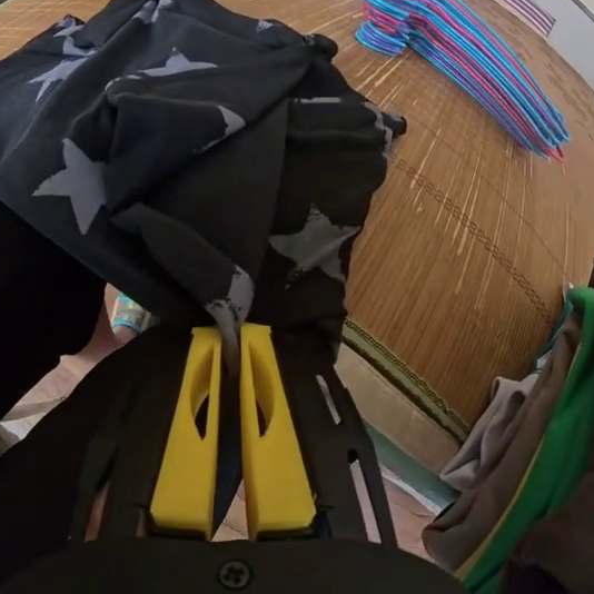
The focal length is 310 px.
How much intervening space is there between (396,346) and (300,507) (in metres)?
0.20

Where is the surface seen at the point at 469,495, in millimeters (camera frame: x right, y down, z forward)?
(131, 134, 180)

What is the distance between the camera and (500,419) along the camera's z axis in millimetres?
227

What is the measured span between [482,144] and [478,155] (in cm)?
3.3

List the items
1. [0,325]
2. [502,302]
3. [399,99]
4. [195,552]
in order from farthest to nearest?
[399,99]
[502,302]
[0,325]
[195,552]

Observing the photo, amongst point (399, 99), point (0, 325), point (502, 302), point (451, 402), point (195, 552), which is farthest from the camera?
point (399, 99)

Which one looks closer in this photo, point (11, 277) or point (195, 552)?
point (195, 552)

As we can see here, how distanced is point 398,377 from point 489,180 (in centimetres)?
28.3

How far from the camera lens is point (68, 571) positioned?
0.097 ft

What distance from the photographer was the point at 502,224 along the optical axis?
324 millimetres

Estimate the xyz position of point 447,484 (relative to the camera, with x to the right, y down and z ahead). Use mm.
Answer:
(146, 163, 241)

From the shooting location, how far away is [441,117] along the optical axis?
1.164 feet

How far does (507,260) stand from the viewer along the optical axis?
308 millimetres

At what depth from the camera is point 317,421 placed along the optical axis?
3.11 inches

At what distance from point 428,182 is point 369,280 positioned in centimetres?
14.2

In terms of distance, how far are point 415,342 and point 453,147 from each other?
253 mm

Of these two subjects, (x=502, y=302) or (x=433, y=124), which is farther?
(x=433, y=124)

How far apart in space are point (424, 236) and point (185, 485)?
27.8 cm

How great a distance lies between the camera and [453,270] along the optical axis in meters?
0.28

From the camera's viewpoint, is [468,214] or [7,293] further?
[468,214]

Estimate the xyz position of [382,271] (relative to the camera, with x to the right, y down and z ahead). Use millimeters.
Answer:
(69, -21, 251)

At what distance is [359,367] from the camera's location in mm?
222

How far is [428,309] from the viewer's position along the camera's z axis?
0.26m
